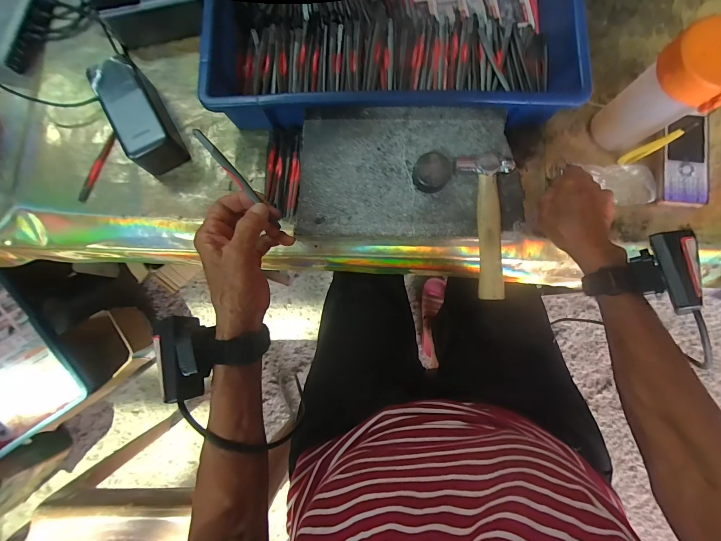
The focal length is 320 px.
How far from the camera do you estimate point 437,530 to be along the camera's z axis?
0.203 metres

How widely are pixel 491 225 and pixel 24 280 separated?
857 millimetres

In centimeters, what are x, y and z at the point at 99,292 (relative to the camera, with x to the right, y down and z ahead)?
(-70.4, 6.0, 85.7)

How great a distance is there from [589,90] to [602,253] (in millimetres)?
176

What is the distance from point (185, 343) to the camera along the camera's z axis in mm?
256

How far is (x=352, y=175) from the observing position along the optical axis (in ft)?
1.139

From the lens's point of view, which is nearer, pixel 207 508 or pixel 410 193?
pixel 207 508

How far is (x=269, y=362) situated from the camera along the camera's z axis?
0.895 meters

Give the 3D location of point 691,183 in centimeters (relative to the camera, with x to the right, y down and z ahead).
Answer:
(39.6, -10.5, 38.0)

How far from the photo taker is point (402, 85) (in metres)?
0.382

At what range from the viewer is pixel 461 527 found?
0.668 feet

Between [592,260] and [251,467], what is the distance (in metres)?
0.384

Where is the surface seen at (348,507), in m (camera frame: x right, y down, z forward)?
(-0.009, 0.177, 0.236)

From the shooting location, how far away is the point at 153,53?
1.359 ft

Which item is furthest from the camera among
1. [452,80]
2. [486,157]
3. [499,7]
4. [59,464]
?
[59,464]

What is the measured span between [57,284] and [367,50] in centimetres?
83.1

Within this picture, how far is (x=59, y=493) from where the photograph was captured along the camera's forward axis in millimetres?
518

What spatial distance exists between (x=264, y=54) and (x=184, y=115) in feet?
0.435

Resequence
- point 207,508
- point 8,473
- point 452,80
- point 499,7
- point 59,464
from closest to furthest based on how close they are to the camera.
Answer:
point 207,508 → point 452,80 → point 499,7 → point 8,473 → point 59,464

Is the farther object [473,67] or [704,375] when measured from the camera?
[704,375]

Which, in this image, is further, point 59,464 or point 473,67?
point 59,464

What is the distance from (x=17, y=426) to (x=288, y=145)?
0.888 m

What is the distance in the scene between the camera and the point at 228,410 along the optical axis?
0.877 feet
